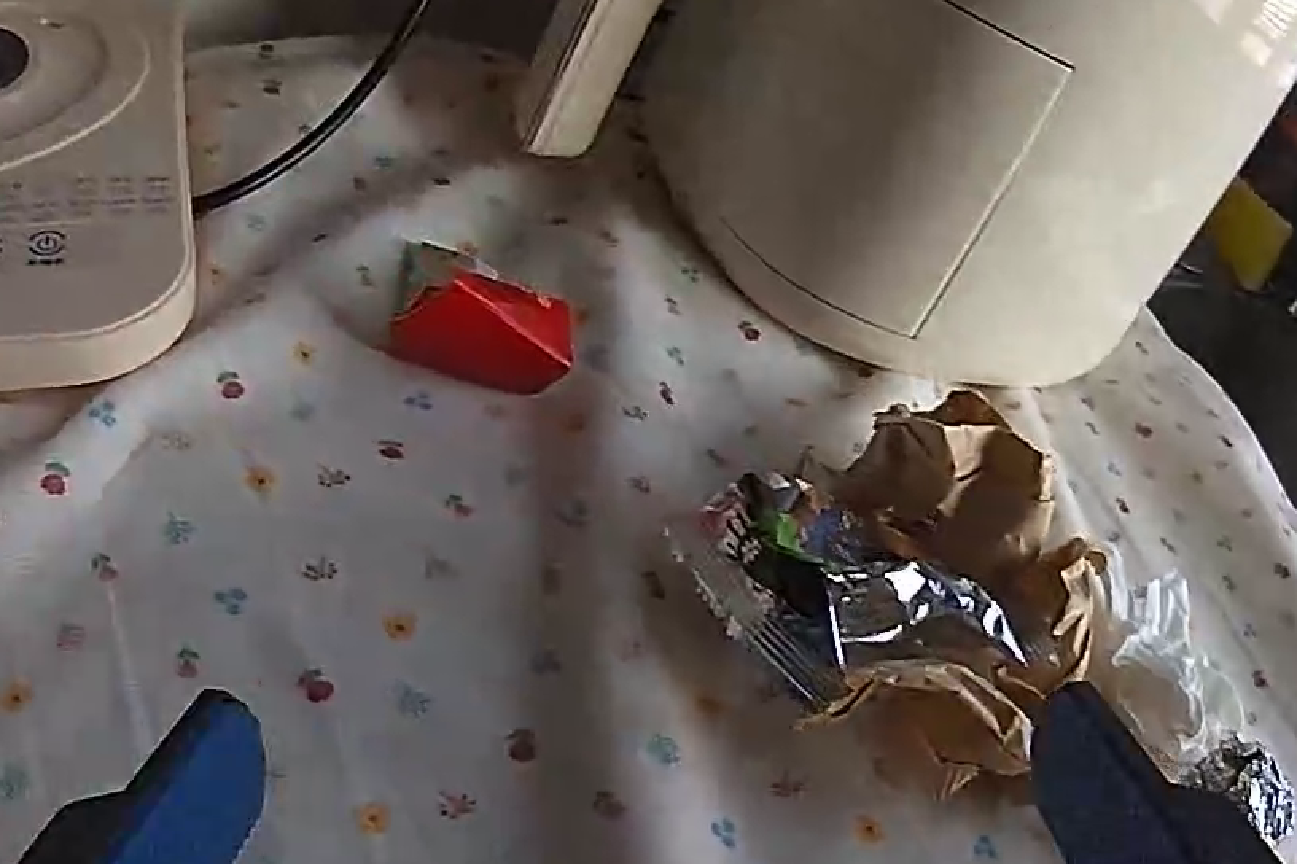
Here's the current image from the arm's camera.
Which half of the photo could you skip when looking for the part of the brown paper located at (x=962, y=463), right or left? left
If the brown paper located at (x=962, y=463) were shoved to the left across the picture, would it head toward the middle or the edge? the middle
